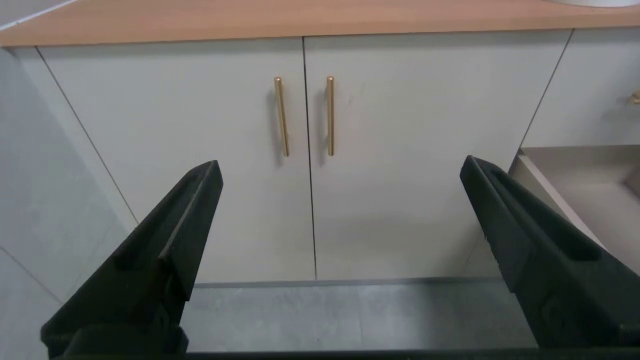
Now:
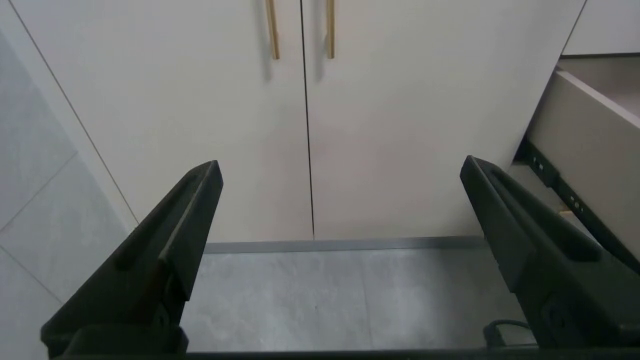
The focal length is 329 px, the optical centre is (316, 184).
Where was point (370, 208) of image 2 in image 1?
[365, 256]
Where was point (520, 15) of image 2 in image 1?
[485, 120]
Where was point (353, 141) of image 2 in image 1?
[350, 207]
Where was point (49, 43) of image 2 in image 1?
[100, 141]
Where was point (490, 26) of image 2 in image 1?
[461, 128]
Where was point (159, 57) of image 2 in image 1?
[189, 150]
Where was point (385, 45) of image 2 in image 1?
[375, 141]
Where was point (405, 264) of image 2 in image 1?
[398, 298]
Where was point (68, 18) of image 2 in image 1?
[117, 124]
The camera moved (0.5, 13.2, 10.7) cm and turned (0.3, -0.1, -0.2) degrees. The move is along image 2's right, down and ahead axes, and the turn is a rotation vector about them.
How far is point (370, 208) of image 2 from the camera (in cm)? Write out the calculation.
Same point in image 1: (365, 256)
Lens distortion: small
Corrected for the turn = (365, 256) rotated by (-0.3, 0.1, 0.2) degrees = (365, 258)
Parallax in y = 258 - 208 = 50 px
Pixels from centre = 258 - 184 = 74 px
Depth = (focal length * move down - pixels from centre * move ahead) / parallax = (329 * 13.2 - 74 * 10.7) / 50 = (4342.8 - 791.8) / 50 = 3551 / 50 = 71.0 cm
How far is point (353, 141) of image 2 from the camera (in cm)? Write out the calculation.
Same point in image 1: (350, 207)
Lens distortion: small
Corrected for the turn = (350, 207) rotated by (-0.3, 0.1, 0.2) degrees = (351, 209)
Parallax in y = 209 - 141 = 68 px
Pixels from centre = 209 - 184 = 25 px
Depth = (focal length * move down - pixels from centre * move ahead) / parallax = (329 * 13.2 - 25 * 10.7) / 68 = (4342.8 - 267.5) / 68 = 4075.3 / 68 = 59.9 cm
